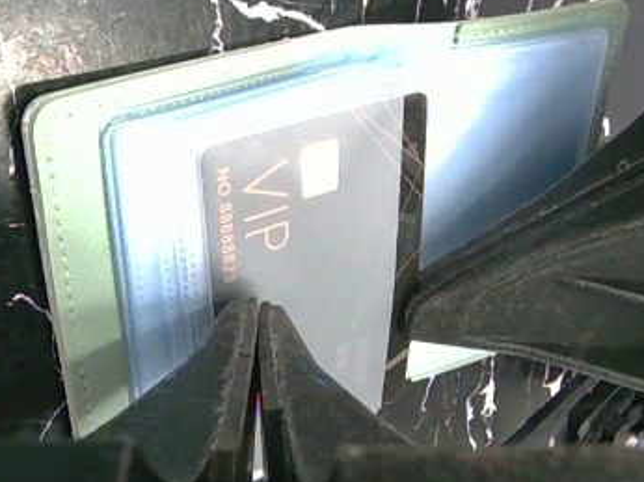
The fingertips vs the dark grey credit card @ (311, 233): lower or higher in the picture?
lower

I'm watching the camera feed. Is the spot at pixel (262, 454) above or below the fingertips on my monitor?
below

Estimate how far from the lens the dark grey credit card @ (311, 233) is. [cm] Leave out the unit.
15.4

